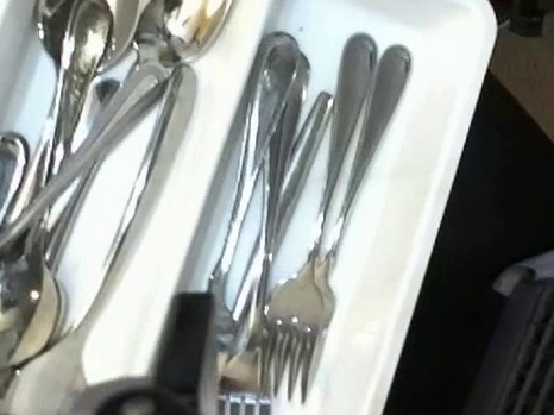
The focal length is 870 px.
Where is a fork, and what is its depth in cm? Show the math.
Location: (303, 303)
Edge pixels: (276, 394), (375, 65)
Span in pixels = sqrt((375 - 276)^2 + (394 - 65)^2) = 344 px
Physical span: about 15.5 cm
Depth = focal length * physical span / span in pixels = 870 * 15.5 / 344 = 39.2 cm
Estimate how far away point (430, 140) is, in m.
0.376
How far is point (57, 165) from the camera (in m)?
0.355
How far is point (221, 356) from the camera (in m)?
0.369
